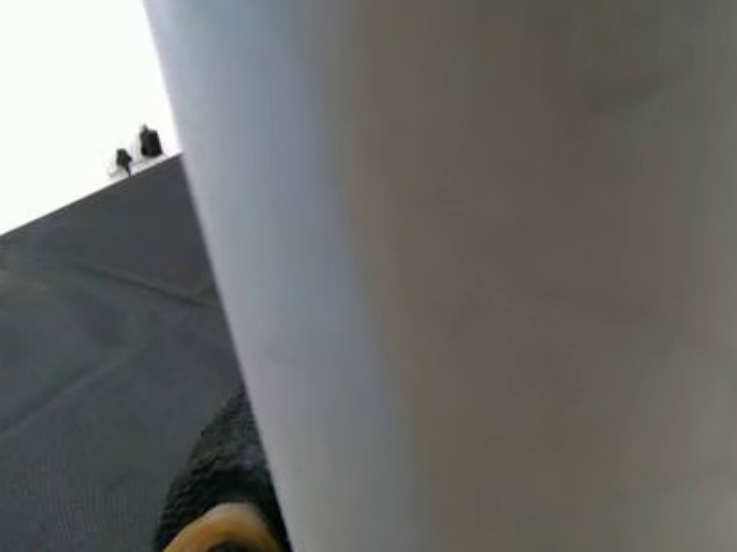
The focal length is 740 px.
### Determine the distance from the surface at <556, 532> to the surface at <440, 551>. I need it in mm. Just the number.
10

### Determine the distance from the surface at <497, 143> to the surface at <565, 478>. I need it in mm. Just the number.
28

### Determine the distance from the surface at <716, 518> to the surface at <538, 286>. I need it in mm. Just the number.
27

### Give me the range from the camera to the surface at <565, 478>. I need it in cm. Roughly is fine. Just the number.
6

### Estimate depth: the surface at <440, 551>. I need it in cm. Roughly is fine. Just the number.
6

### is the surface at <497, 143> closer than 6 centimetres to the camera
yes

